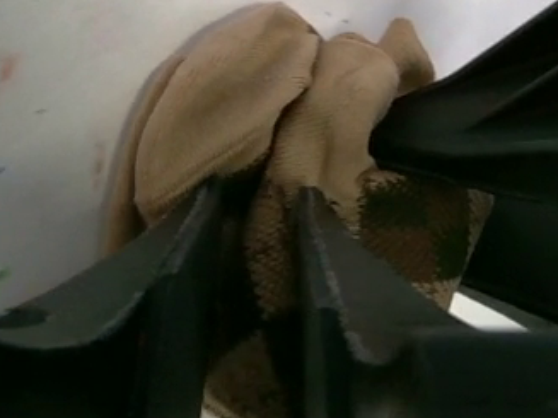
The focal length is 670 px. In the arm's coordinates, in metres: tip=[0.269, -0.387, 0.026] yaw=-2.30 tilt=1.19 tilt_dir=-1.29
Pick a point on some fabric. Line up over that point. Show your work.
Fabric: pixel (272, 106)
Spot straight below the gripper: (255, 199)
Error right in the image ≈ -0.005 m (measured in the arm's xy plane; from this camera angle, the point appears right of the landing spot)
Error up in the image ≈ 0.021 m
Image right, in the arm's axes = (cos(yaw), sin(yaw)) = (cos(-2.30), sin(-2.30)) = (-0.666, -0.746)
Image up, in the arm's axes = (-sin(yaw), cos(yaw)) = (0.746, -0.666)
Move = error right × image right + error up × image up = -0.005 × (-0.666, -0.746) + 0.021 × (0.746, -0.666) = (0.019, -0.010) m
Goal = tip + move = (0.269, -0.387) + (0.019, -0.010) = (0.288, -0.397) m
Distance to move = √(0.019² + (-0.010)²) = 0.021 m
Lined up before the move (within 0.02 m)? 0.021 ≥ 0.02, so no
